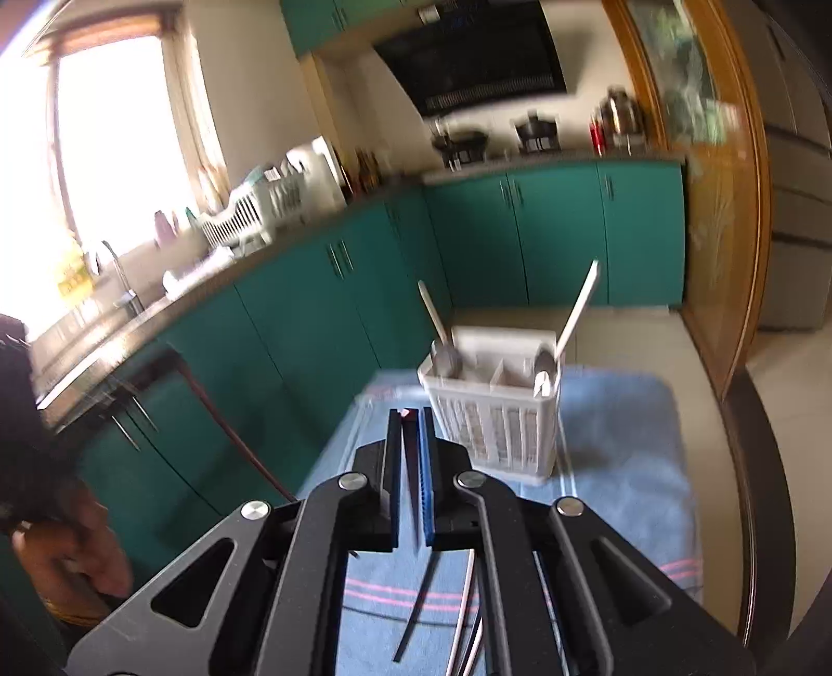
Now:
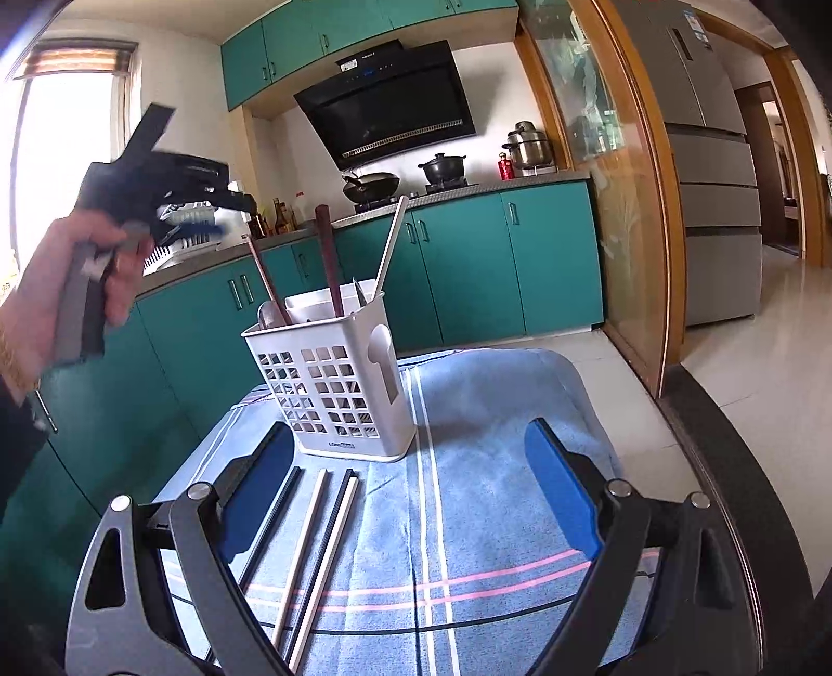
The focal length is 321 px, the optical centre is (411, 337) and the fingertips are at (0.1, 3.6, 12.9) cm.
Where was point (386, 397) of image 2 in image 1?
[550, 438]
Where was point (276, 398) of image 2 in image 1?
[441, 421]
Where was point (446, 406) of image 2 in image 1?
[581, 433]
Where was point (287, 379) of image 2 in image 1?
[464, 417]
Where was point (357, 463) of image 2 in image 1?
[509, 480]
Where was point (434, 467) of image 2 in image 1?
[574, 493]
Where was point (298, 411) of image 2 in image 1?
[464, 436]
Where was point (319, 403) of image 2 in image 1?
[490, 439]
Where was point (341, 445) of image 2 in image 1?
[497, 465]
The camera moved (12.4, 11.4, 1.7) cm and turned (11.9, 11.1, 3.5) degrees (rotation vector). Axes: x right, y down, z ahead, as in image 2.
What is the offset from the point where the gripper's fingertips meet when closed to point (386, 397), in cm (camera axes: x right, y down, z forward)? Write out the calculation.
In image 1: (550, 438)
Lens distortion: too large to triangulate
Depth ≈ 29.0 cm
Right of the camera ≈ -2.4 cm
Down from the camera ≈ 5.5 cm
Offset = (right, down, depth) − fingertips = (-2.4, 5.5, 29.0) − (0.1, 3.6, 12.9) = (-2.5, 1.9, 16.1) cm
Between the fingers? no
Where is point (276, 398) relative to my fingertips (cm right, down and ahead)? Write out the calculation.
In image 1: (441, 421)
Lens distortion: too large to triangulate
Depth ≈ 31.9 cm
Right of the camera ≈ -14.6 cm
Down from the camera ≈ 6.5 cm
Offset = (right, down, depth) − fingertips = (-14.6, 6.5, 31.9) − (0.1, 3.6, 12.9) = (-14.7, 2.9, 19.0) cm
Between the fingers? no
